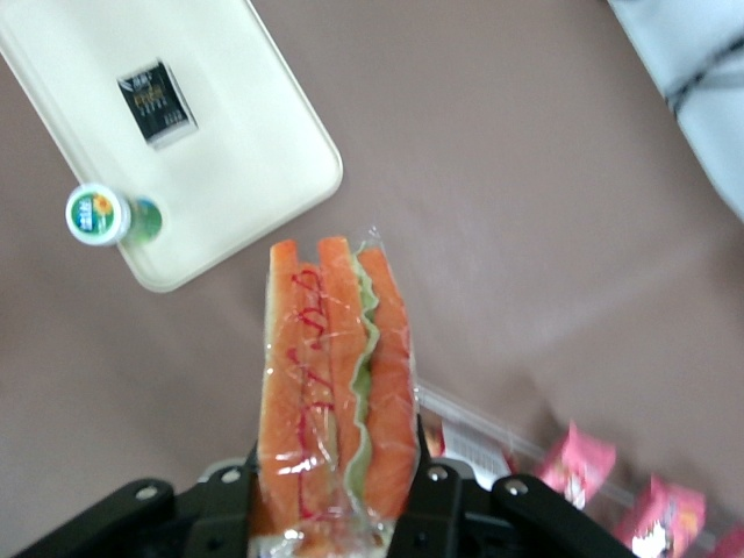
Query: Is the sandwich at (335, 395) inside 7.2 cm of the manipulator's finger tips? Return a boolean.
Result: True
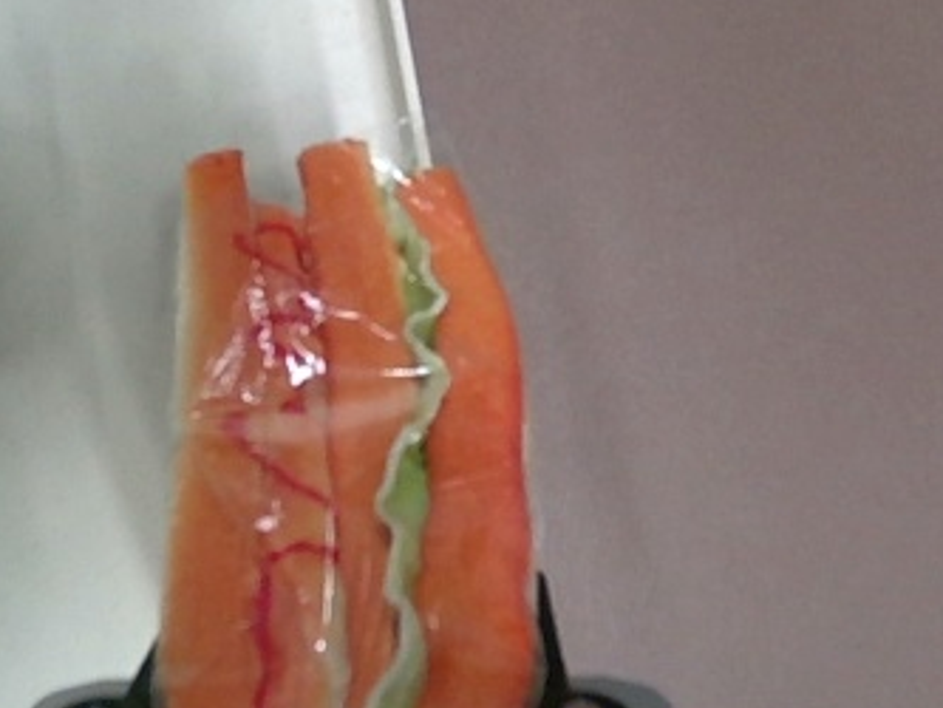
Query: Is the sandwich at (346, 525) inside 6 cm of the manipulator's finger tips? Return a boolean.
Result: True
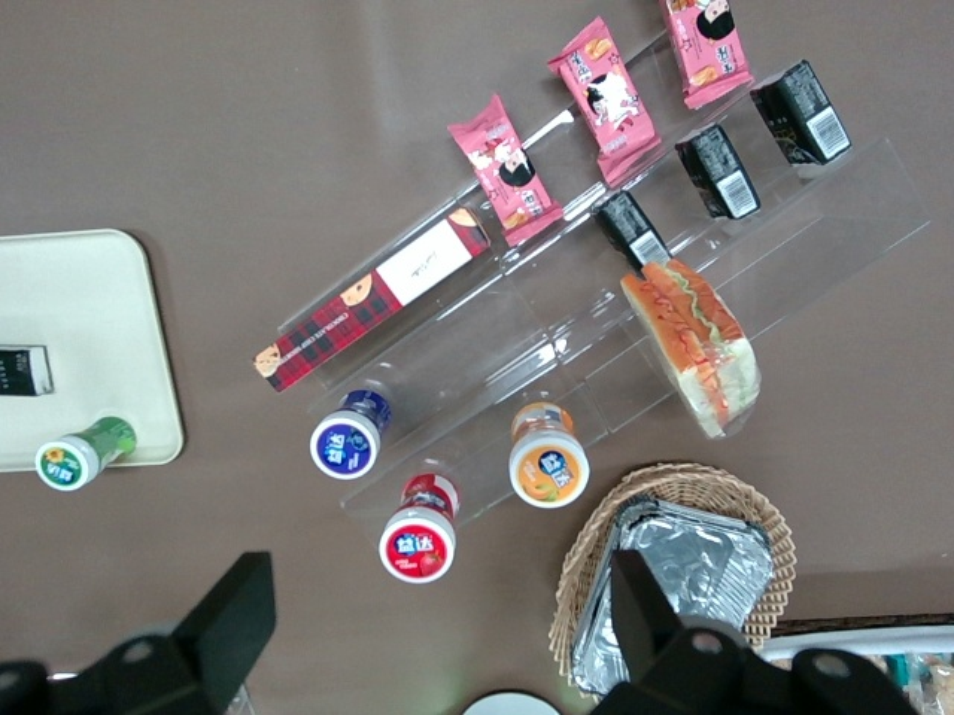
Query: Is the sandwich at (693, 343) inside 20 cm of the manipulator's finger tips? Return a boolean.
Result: False
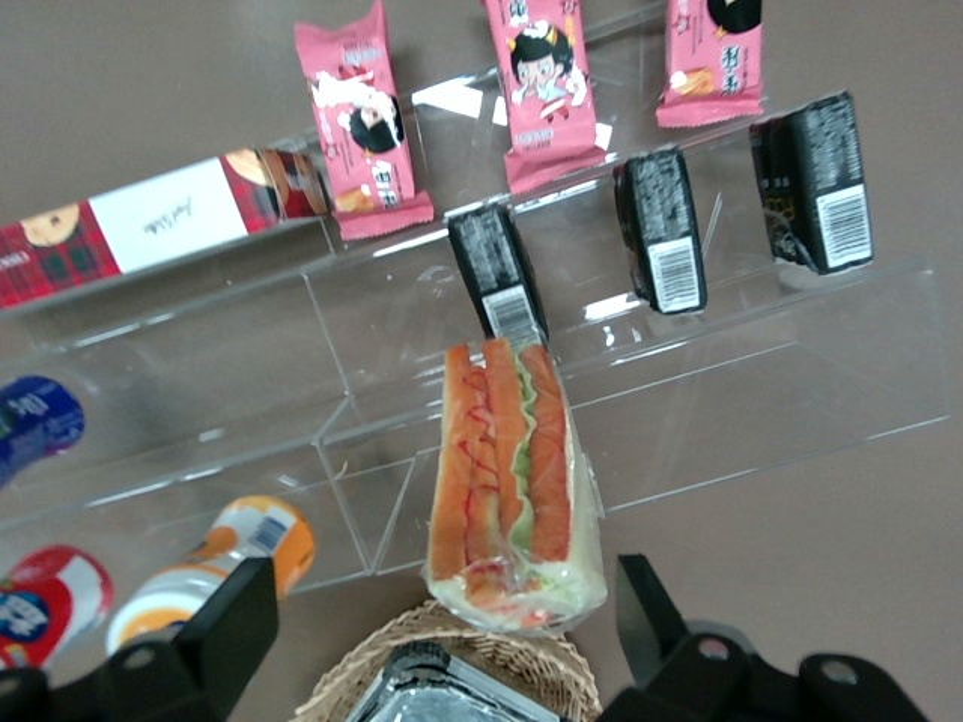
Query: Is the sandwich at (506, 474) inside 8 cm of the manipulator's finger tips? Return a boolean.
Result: True
